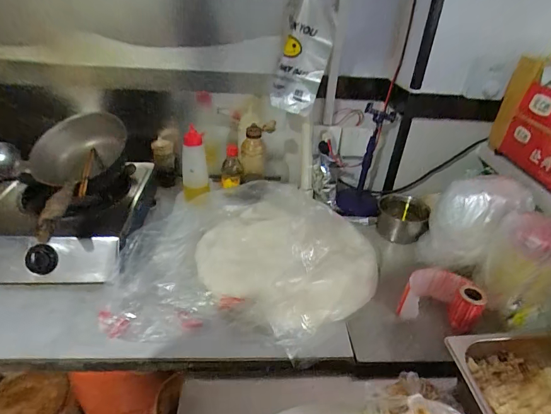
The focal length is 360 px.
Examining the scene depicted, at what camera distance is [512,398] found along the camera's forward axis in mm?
574

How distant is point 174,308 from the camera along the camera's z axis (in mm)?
674

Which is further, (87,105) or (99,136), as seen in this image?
(87,105)

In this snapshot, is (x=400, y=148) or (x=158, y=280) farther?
(x=400, y=148)

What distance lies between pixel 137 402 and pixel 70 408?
0.729ft

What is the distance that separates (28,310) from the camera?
0.693 meters

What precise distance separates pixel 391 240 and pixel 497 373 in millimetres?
394

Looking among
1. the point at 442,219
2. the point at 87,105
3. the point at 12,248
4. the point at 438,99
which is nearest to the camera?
the point at 12,248

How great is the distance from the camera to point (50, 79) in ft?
3.184

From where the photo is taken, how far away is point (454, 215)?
76.4 centimetres

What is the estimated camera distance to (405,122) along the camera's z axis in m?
0.941

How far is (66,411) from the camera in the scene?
1033 millimetres

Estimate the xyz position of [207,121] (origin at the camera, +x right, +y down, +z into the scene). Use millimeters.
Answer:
(-198, -249, 1057)

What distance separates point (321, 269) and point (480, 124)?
60.3cm

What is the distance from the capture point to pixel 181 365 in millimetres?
626

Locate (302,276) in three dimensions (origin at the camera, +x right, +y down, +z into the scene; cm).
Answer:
(5.2, 13.3, 69.1)

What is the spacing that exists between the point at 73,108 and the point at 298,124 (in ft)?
2.088

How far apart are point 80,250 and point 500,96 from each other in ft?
3.277

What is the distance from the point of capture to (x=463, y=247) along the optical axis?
78.2 centimetres

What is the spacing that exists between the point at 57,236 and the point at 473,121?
100.3 cm

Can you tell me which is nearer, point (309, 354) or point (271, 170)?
point (309, 354)

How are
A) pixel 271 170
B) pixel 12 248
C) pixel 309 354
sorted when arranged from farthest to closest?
pixel 271 170, pixel 12 248, pixel 309 354

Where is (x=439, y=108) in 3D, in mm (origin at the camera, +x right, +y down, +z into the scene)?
(413, -249, 915)
